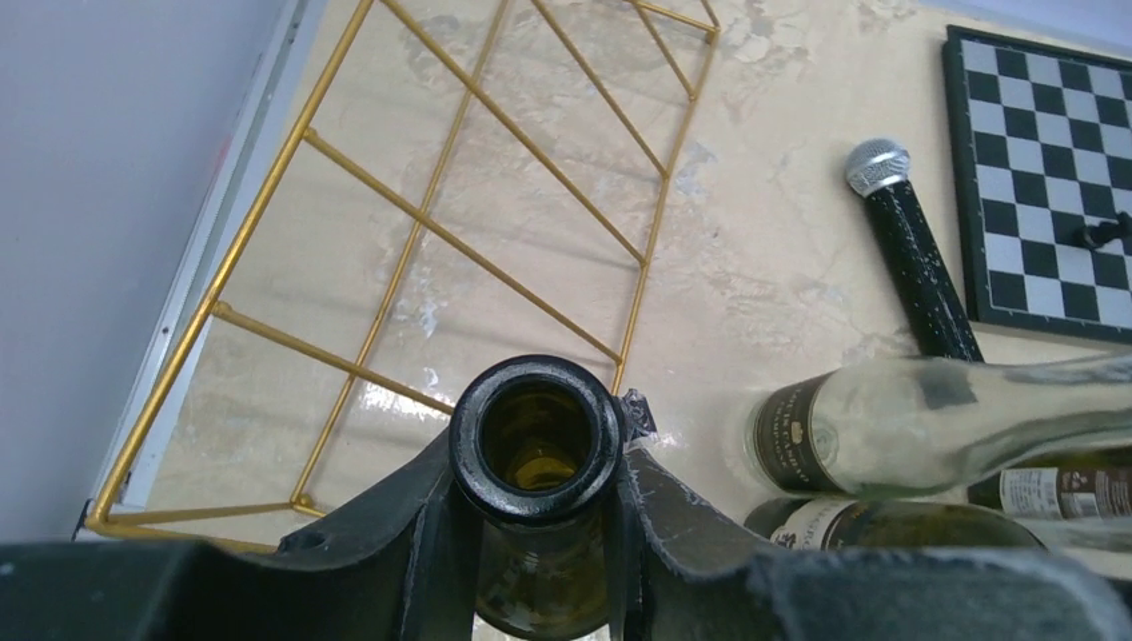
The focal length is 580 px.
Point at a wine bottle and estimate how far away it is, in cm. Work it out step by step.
Position in the image: (897, 428)
Edge pixels: (937, 358), (939, 491)
Apparent size = √((939 - 937)² + (491 - 358)²) = 133 px
True size ≈ 6.8 cm
Depth = focal length × true size / apparent size = 580 × 6.8 / 133 = 29.7 cm
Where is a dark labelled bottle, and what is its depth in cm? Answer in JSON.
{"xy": [1067, 486], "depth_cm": 38.1}
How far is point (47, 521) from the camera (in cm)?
38.3
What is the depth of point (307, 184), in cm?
45.8
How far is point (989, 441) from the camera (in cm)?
25.2
